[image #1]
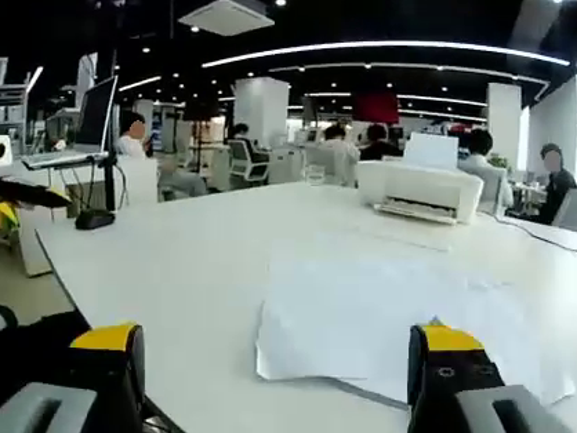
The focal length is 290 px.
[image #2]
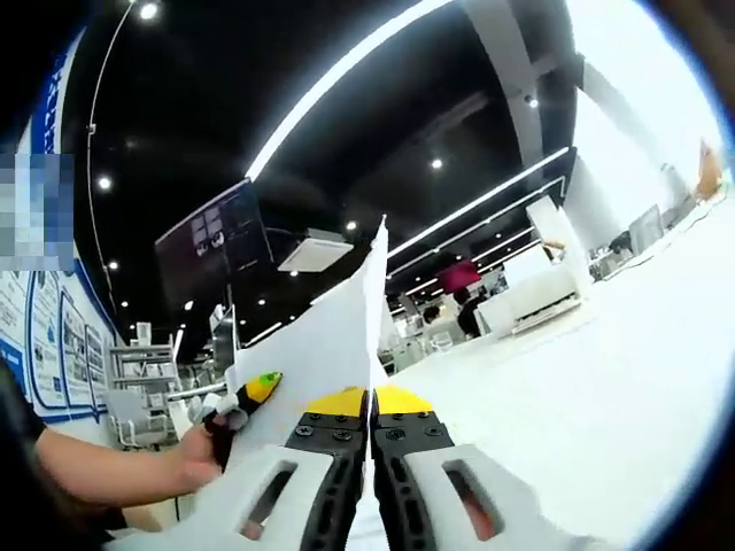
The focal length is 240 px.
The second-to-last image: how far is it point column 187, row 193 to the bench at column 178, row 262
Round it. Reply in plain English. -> Close to 244 cm.
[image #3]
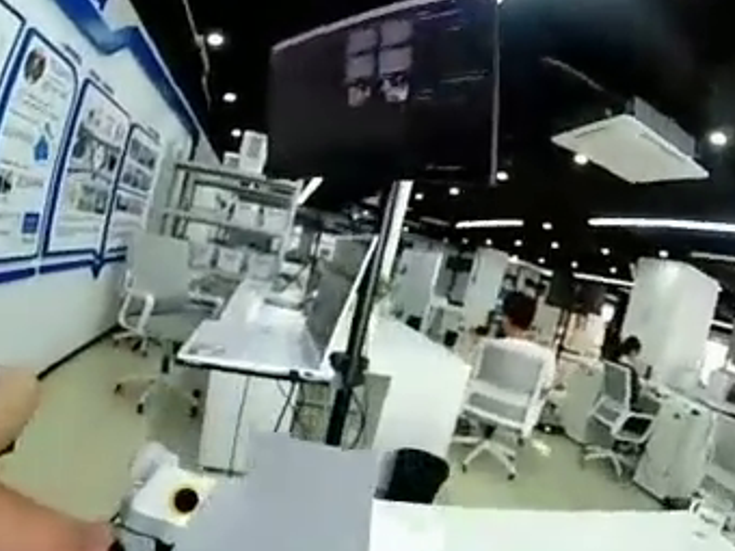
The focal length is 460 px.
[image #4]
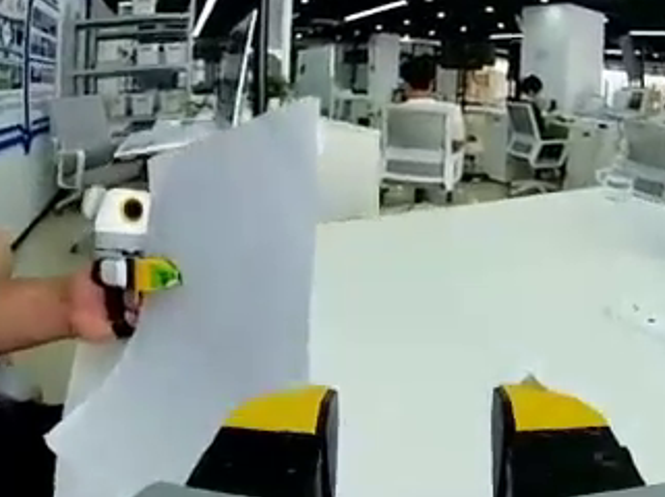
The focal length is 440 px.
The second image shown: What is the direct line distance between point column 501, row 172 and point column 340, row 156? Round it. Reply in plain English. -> approx 277 cm
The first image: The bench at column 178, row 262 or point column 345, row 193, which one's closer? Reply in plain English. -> It's the bench at column 178, row 262.
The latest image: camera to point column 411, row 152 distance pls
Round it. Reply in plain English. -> About 260 cm.
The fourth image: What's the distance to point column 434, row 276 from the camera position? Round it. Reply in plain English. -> Roughly 56 cm.
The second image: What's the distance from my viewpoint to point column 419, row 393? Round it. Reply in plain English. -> The camera is 48 cm from point column 419, row 393.
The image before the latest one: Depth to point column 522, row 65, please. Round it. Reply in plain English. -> Depth: 289 cm.
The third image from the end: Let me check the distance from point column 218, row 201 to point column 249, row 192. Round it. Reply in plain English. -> Around 15 cm.
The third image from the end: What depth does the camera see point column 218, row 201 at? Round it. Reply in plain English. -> Its depth is about 78 cm.
